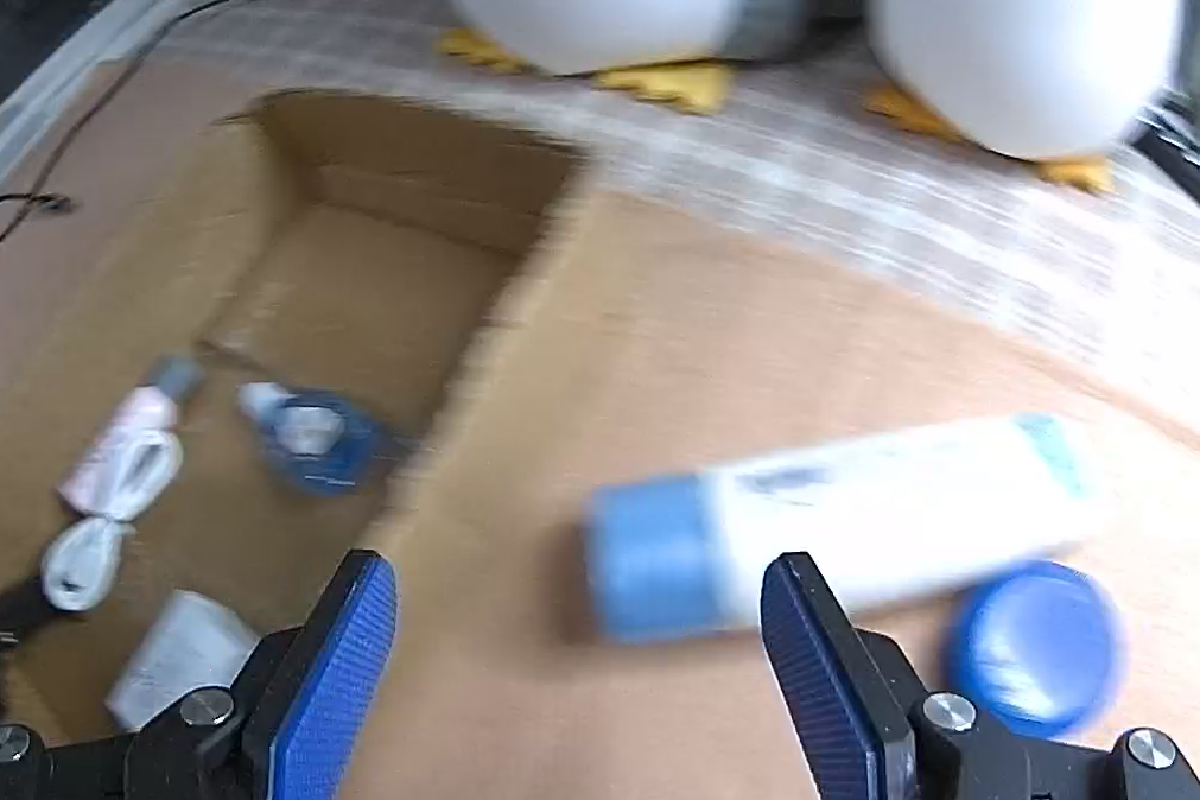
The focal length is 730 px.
> Can I get the width of the blue cap at column 654, row 559? Roughly is fine.
Approx. 32 millimeters.
> Give the depth of the blue cap at column 654, row 559 relative to the camera. Roughly is fine.
Approx. 173 millimeters.
